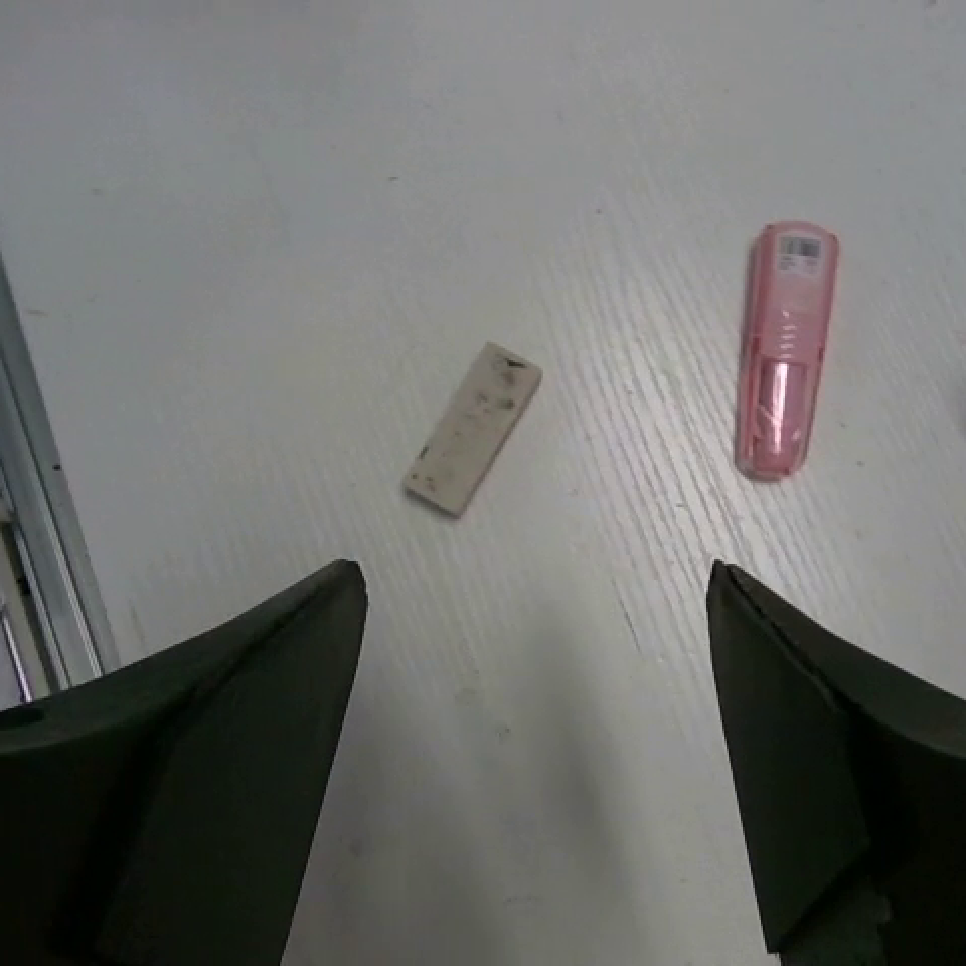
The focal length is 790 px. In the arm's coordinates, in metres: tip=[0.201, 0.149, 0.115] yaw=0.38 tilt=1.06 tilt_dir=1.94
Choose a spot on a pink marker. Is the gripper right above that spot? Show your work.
Pink marker: pixel (793, 260)
Spot straight below the gripper: (536, 604)
Offset right in the image: about 0.082 m
Offset up in the image: about 0.111 m
Image right, in the arm's axes = (cos(yaw), sin(yaw)) = (cos(0.38), sin(0.38)) = (0.929, 0.371)
Image up, in the arm's axes = (-sin(yaw), cos(yaw)) = (-0.371, 0.929)
Move = offset right * image right + offset up * image up = 0.082 * (0.929, 0.371) + 0.111 * (-0.371, 0.929) = (0.035, 0.134) m
New position = tip + move = (0.201, 0.149) + (0.035, 0.134) = (0.236, 0.283) m
Distance to move = sqrt(0.035^2 + 0.134^2) = 0.138 m
Lined up (within 0.02 m)? 0.138 >= 0.02, so no
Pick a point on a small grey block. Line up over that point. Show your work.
Small grey block: pixel (498, 387)
Spot straight below the gripper: (536, 604)
Offset right in the image: about -0.013 m
Offset up in the image: about 0.068 m
Image right, in the arm's axes = (cos(yaw), sin(yaw)) = (cos(0.38), sin(0.38)) = (0.929, 0.371)
Image up, in the arm's axes = (-sin(yaw), cos(yaw)) = (-0.371, 0.929)
Move = offset right * image right + offset up * image up = -0.013 * (0.929, 0.371) + 0.068 * (-0.371, 0.929) = (-0.037, 0.058) m
New position = tip + move = (0.201, 0.149) + (-0.037, 0.058) = (0.164, 0.207) m
Distance to move = sqrt((-0.037)^2 + 0.058^2) = 0.069 m
Lined up to begin with (within 0.02 m)? 0.069 >= 0.02, so no
